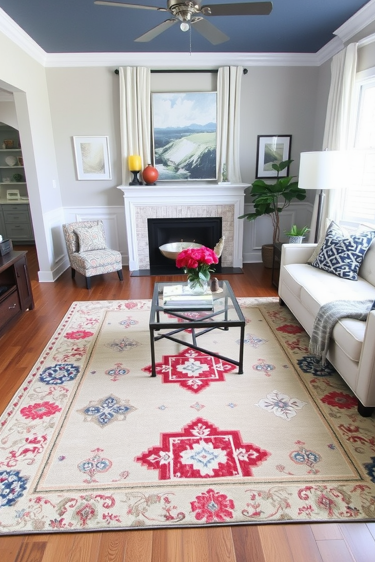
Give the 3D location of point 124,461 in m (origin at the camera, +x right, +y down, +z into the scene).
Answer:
(-0.34, 0.98, 2.09)

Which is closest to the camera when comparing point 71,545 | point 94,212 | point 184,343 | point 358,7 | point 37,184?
point 71,545

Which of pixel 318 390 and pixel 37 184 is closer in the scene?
pixel 318 390

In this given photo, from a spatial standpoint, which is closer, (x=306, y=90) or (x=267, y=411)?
(x=267, y=411)

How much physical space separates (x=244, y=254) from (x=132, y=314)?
2.50m

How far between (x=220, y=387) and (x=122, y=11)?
11.4 ft

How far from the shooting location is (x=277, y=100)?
559cm

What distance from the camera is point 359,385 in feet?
7.85

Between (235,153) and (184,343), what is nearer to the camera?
(184,343)

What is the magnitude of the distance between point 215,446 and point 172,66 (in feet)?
16.2

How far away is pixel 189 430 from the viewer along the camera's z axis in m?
2.32

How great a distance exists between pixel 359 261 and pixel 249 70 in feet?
10.8

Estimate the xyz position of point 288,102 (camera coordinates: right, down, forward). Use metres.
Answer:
(1.38, -2.43, 5.60)

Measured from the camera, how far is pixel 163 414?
2.49m

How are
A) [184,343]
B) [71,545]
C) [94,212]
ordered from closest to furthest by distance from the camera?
[71,545] → [184,343] → [94,212]

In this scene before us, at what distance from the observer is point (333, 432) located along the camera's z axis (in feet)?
7.53

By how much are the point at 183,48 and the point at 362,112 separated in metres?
2.30

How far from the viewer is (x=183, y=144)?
18.3 feet

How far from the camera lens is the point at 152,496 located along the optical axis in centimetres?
186

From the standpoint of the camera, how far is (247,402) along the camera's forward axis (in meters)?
2.58

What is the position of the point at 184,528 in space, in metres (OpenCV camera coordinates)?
(-0.01, 1.11, 1.70)

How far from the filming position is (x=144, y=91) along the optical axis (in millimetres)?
5402

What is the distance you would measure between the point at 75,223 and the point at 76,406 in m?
3.31
